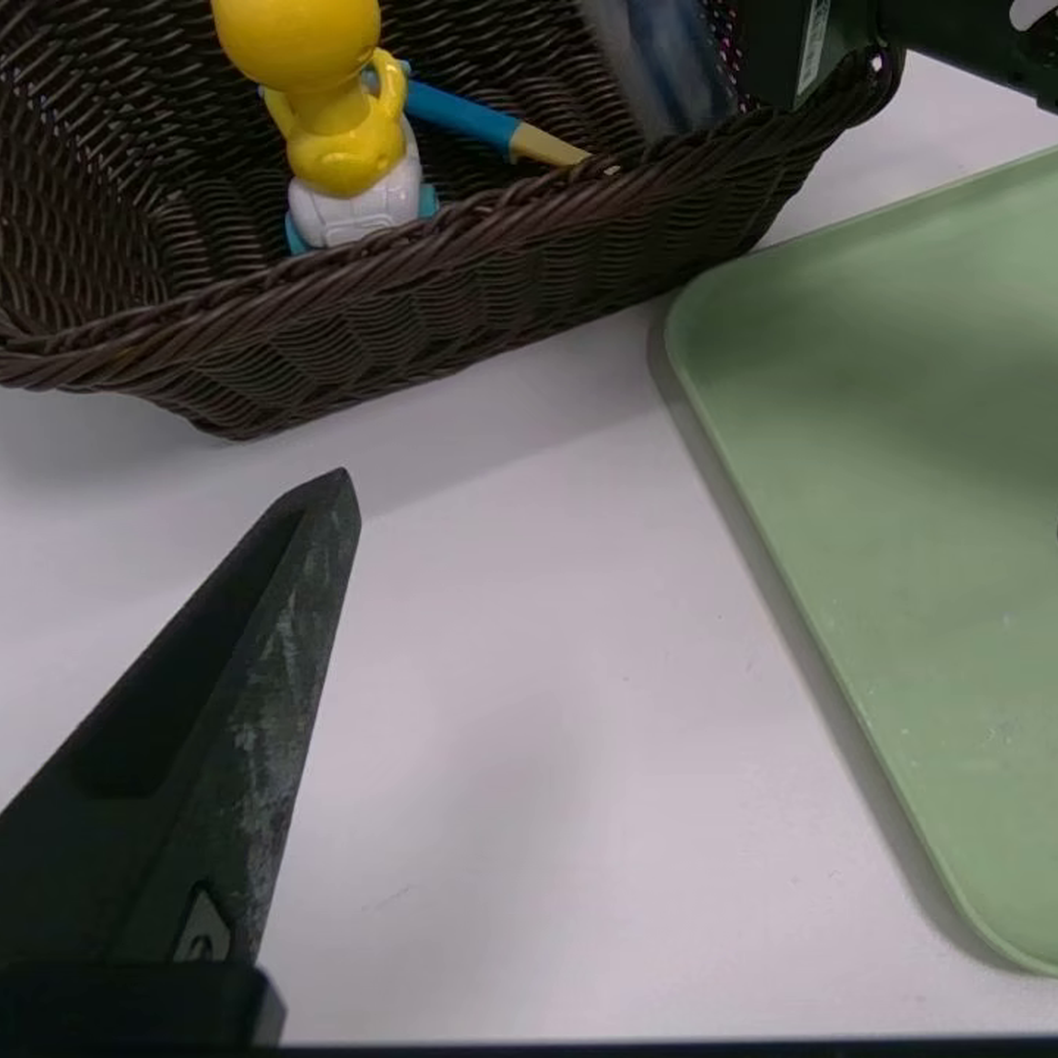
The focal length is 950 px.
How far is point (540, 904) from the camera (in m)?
0.276
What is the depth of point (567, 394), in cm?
35.9
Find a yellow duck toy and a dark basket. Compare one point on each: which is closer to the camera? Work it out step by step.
Yellow duck toy: pixel (300, 41), depth ≈ 29.2 cm
Dark basket: pixel (97, 174), depth ≈ 36.9 cm
Compare the depths: 29.2 < 36.9
Closer: yellow duck toy
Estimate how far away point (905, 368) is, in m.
0.351
